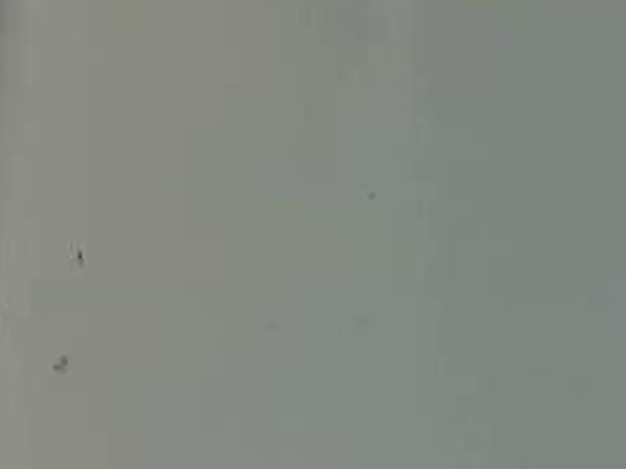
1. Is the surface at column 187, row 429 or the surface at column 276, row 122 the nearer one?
The surface at column 187, row 429.
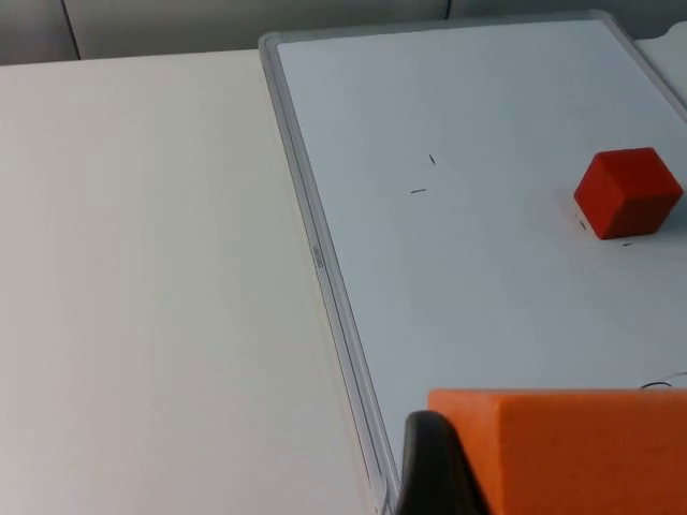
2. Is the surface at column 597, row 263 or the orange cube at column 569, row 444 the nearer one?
The orange cube at column 569, row 444.
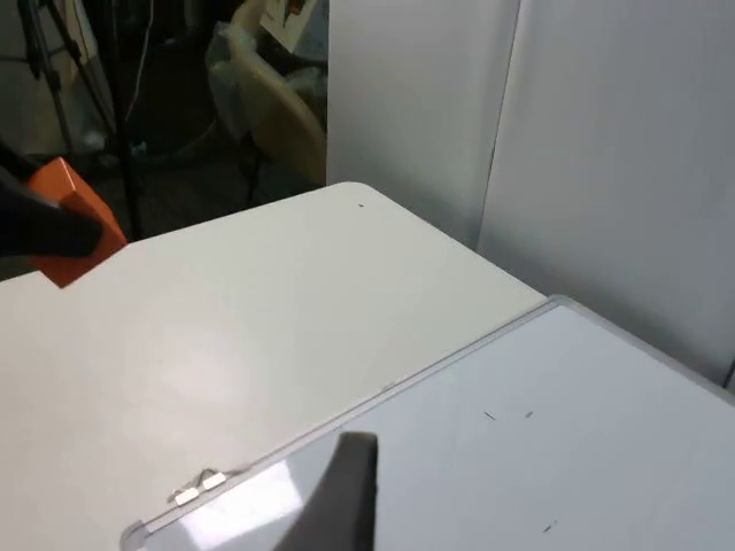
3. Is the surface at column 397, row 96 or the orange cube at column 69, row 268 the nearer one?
The orange cube at column 69, row 268.
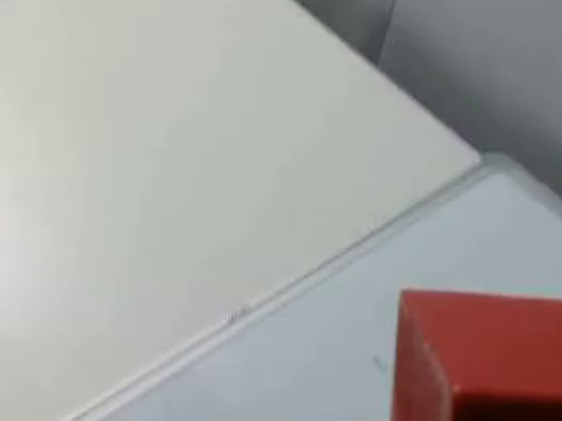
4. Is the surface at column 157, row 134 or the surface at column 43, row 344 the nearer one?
The surface at column 43, row 344.
